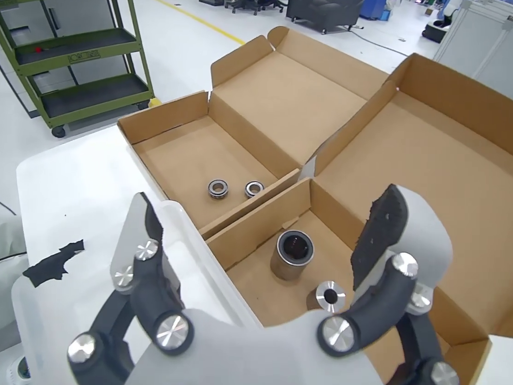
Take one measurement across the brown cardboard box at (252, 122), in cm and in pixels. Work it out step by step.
True size ≈ 46.8 cm
Opposite edges: (157, 182), (354, 59)
Apparent size = sqrt((354 - 157)^2 + (182 - 59)^2) = 232 px
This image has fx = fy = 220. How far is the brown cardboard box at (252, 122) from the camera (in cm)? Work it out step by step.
Distance = focal length * true size / apparent size = 220 * 46.8 / 232 = 44.4 cm
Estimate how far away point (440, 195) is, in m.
0.286
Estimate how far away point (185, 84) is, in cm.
161.3
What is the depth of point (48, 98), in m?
1.242
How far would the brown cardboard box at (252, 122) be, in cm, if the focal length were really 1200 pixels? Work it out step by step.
Distance = focal length * true size / apparent size = 1200 * 46.8 / 232 = 242.1 cm
